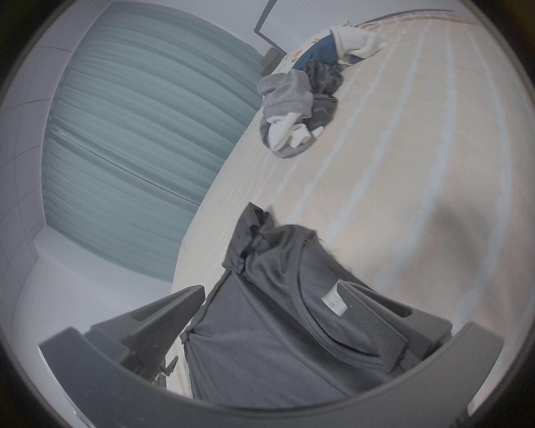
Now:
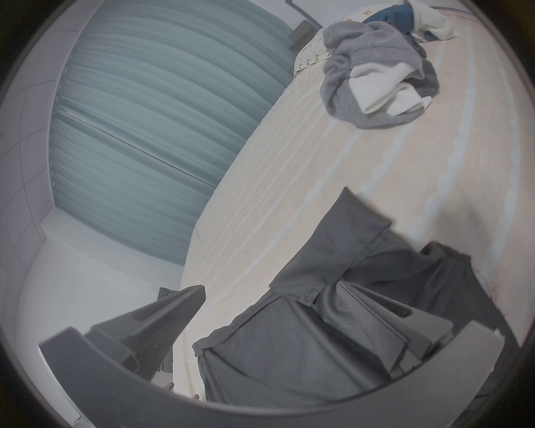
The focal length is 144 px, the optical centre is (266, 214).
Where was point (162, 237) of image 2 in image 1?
[151, 255]
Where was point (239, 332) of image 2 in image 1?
[209, 307]
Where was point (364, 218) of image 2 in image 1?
[251, 215]
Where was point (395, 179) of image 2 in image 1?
[286, 192]
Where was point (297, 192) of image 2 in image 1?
[244, 206]
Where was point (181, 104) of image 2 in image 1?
[166, 130]
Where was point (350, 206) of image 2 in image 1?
[247, 211]
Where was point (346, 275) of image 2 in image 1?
[254, 250]
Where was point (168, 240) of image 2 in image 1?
[157, 258]
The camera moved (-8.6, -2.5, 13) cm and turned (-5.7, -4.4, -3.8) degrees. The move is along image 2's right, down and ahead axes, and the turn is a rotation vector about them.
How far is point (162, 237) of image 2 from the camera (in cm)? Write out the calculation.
Match in image 1: (151, 255)
Lens distortion: too large to triangulate
Estimated depth ~ 176.9 cm
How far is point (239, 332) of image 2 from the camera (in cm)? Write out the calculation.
Match in image 1: (209, 307)
Lens distortion: too large to triangulate
Estimated depth ~ 22.5 cm
